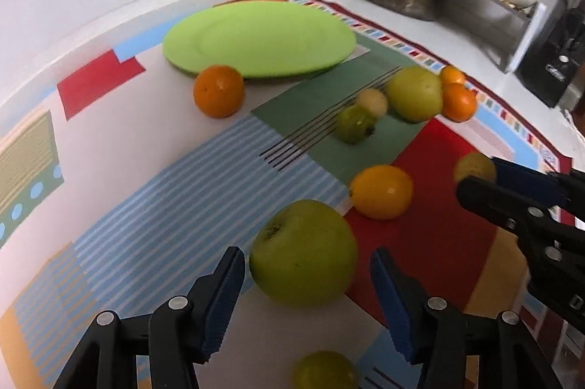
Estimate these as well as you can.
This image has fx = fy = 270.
1. 6 centimetres of clearance, enough for the large green fruit at (304, 254)?
Yes
2. What is the distance between the green plate at (263, 38) and the large green fruit at (304, 254), measured point to point? Tell me briefly.
Somewhere around 26.8 centimetres.
3. what depth is the large green fruit at (304, 254) at
Tell me briefly.
Roughly 9.9 centimetres.
4. Quick one: depth of the green plate at (263, 38)? Tell me briefly.
Around 27.3 centimetres.
5. The small green fruit at (354, 120) — how wide is it in reality? Tell me briefly.
About 3.0 centimetres.
6. depth from camera for the small green fruit at (354, 120)
Tell me briefly.
It's 18.0 centimetres away.
